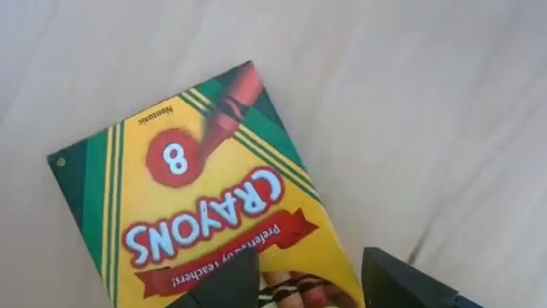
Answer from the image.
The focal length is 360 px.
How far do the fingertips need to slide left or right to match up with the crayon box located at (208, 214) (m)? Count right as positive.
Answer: -0.031
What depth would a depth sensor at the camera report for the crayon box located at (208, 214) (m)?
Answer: 0.110
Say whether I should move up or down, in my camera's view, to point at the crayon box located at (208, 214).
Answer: up
